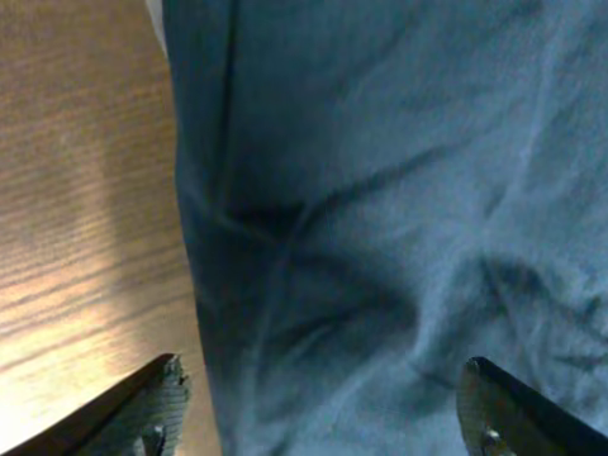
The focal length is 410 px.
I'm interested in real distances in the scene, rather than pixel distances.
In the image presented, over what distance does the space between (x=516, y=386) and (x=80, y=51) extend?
13.6cm

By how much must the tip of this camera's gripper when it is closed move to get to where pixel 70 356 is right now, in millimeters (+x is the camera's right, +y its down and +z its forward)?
(-82, 9, 46)

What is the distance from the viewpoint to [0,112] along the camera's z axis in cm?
11.7

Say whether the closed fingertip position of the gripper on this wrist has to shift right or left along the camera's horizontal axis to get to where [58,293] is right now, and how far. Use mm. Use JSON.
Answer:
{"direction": "left", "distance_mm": 82}

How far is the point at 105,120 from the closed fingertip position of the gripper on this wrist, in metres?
0.095

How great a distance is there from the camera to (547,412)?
0.212ft

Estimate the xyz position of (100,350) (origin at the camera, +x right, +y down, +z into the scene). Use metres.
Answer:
(-0.069, 0.042, 0.143)

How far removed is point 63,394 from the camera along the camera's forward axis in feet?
0.472

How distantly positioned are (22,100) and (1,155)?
0.017 m

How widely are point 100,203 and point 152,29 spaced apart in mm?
54

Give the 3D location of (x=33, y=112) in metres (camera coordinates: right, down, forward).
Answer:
(-0.077, -0.033, 0.119)

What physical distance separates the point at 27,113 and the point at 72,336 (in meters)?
0.072

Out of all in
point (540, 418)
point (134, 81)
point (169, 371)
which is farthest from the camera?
point (134, 81)

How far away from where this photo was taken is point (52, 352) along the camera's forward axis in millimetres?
139

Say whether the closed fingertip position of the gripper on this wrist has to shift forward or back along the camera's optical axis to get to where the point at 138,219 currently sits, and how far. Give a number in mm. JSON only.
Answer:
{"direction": "forward", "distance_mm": 39}

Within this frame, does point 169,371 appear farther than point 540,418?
Yes

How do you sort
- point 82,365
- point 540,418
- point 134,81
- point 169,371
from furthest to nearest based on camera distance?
point 82,365 > point 134,81 > point 169,371 > point 540,418

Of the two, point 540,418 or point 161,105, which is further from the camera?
point 161,105

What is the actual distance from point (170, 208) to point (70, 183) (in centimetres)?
3.0

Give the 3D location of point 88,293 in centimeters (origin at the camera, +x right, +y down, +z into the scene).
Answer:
(-7.0, 2.1, 13.6)

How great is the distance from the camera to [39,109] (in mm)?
119

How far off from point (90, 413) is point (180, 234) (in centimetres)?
7.7

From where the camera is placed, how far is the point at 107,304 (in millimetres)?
139

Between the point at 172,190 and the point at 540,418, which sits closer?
the point at 540,418

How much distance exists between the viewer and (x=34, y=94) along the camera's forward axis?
0.118 metres

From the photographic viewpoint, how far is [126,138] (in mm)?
126

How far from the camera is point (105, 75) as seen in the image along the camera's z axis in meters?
0.120
